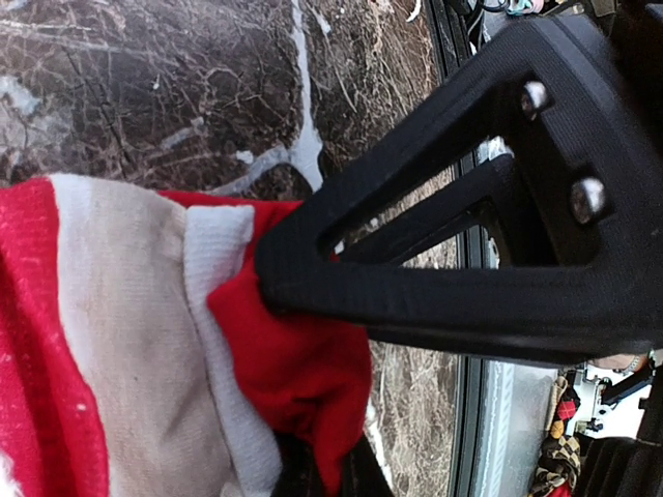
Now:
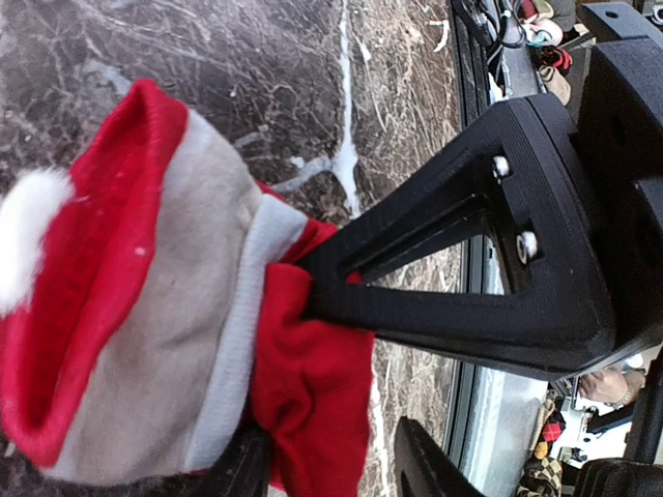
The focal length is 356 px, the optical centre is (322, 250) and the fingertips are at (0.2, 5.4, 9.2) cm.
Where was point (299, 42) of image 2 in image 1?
[240, 18]
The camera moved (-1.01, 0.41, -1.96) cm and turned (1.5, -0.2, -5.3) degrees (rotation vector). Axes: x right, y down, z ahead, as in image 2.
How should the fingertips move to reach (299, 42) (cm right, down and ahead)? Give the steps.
Same point in image 1: (240, 18)
Lens distortion: too large to triangulate
Estimated depth ≈ 11.2 cm
Right of the camera ≈ -0.8 cm
Down from the camera ≈ -7.4 cm
Offset = (right, down, depth) − fingertips = (-0.8, -7.4, 11.2) − (0.2, 5.4, 9.2) = (-1.0, -12.8, 2.0) cm
Would the fingertips close on that exact spot? no
